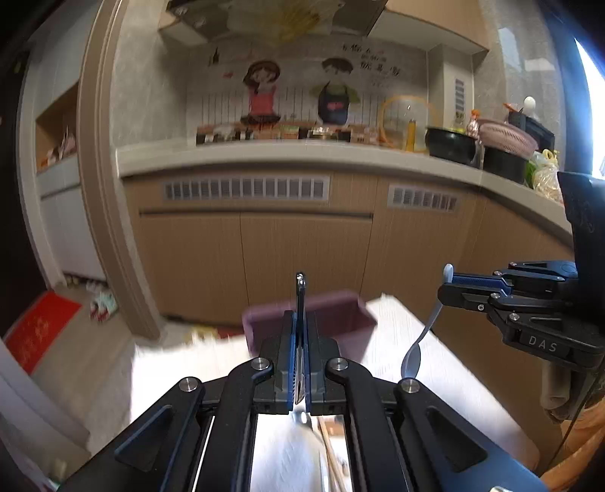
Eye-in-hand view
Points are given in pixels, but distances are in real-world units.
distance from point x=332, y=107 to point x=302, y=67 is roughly 0.291m
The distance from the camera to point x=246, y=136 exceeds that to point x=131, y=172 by 0.269m.
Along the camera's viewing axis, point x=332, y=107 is 1.052m out.
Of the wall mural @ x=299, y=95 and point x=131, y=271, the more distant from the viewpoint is the wall mural @ x=299, y=95.
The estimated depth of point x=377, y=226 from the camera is 0.761m.
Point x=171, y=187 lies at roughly 0.718m from the camera.
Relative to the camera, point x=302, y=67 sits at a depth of 0.944m.
